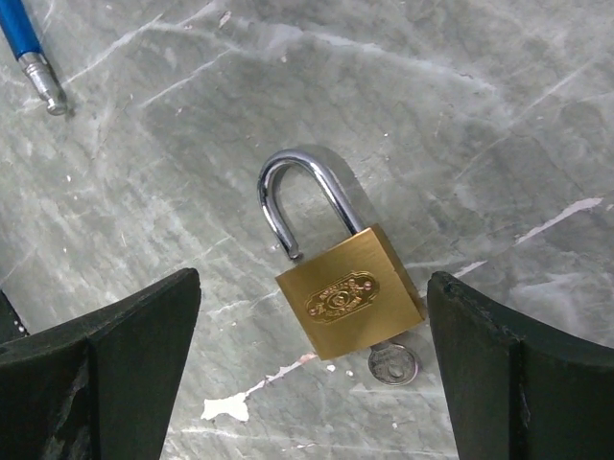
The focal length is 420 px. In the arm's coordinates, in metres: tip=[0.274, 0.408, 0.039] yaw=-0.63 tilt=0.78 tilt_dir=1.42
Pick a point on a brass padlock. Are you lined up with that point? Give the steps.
Brass padlock: at (348, 289)
Spot straight below the gripper: (324, 273)
Gap right in the picture ≈ 0.010 m
Gap up in the picture ≈ -0.005 m
Picture right, in the arm's axes = (cos(yaw), sin(yaw)) = (cos(-0.63), sin(-0.63)) = (0.808, -0.589)
Picture up, in the arm's axes = (-sin(yaw), cos(yaw)) = (0.589, 0.808)
Move = gap right × picture right + gap up × picture up = 0.010 × (0.808, -0.589) + (-0.005) × (0.589, 0.808) = (0.005, -0.010) m
New position = tip + move = (0.274, 0.408) + (0.005, -0.010) = (0.279, 0.398) m
Distance to move = √(0.005² + (-0.010)²) = 0.011 m
Lined up (within 0.02 m)? 0.011 < 0.02, so yes
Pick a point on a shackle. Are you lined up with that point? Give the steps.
Shackle: at (293, 157)
Spot straight below the gripper: (324, 273)
Gap right in the picture ≈ -0.020 m
Gap up in the picture ≈ 0.042 m
Picture right, in the arm's axes = (cos(yaw), sin(yaw)) = (cos(-0.63), sin(-0.63)) = (0.808, -0.589)
Picture up, in the arm's axes = (-sin(yaw), cos(yaw)) = (0.589, 0.808)
Move = gap right × picture right + gap up × picture up = -0.020 × (0.808, -0.589) + 0.042 × (0.589, 0.808) = (0.009, 0.046) m
New position = tip + move = (0.274, 0.408) + (0.009, 0.046) = (0.283, 0.454) m
Distance to move = √(0.009² + 0.046²) = 0.047 m
Lined up (within 0.02 m)? 0.047 ≥ 0.02, so no
